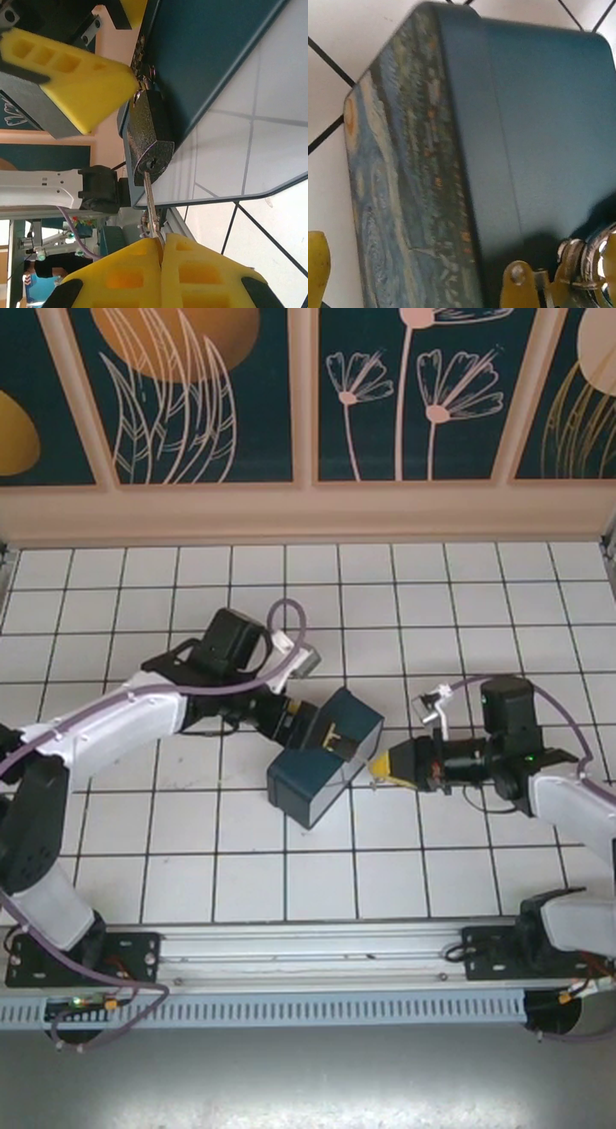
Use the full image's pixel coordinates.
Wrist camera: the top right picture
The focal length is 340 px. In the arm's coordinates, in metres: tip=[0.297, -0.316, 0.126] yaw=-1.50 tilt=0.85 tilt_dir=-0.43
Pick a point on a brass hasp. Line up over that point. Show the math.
Brass hasp: pixel (518, 285)
Where the gripper would land: (466, 249)
Offset right in the image ≈ 0.010 m
Offset up in the image ≈ -0.009 m
Image right, in the arm's axes = (cos(yaw), sin(yaw)) = (cos(-1.50), sin(-1.50)) = (0.071, -0.997)
Image up, in the arm's axes = (-sin(yaw), cos(yaw)) = (0.997, 0.071)
Move = offset right * image right + offset up * image up = 0.010 * (0.071, -0.997) + (-0.009) * (0.997, 0.071) = (-0.008, -0.011) m
New position = tip + move = (0.297, -0.316) + (-0.008, -0.011) = (0.289, -0.327) m
Distance to move = sqrt((-0.008)^2 + (-0.011)^2) = 0.014 m
Already lined up (within 0.02 m)? 0.014 < 0.02, so yes
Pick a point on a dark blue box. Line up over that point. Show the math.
Dark blue box: pixel (548, 142)
Where the gripper would land: (466, 249)
Offset right in the image ≈ 0.021 m
Offset up in the image ≈ 0.031 m
Image right, in the arm's axes = (cos(yaw), sin(yaw)) = (cos(-1.50), sin(-1.50)) = (0.071, -0.997)
Image up, in the arm's axes = (-sin(yaw), cos(yaw)) = (0.997, 0.071)
Move = offset right * image right + offset up * image up = 0.021 * (0.071, -0.997) + 0.031 * (0.997, 0.071) = (0.032, -0.019) m
New position = tip + move = (0.297, -0.316) + (0.032, -0.019) = (0.329, -0.335) m
Distance to move = sqrt(0.032^2 + (-0.019)^2) = 0.037 m
Already lined up (within 0.02 m)? 0.037 >= 0.02, so no
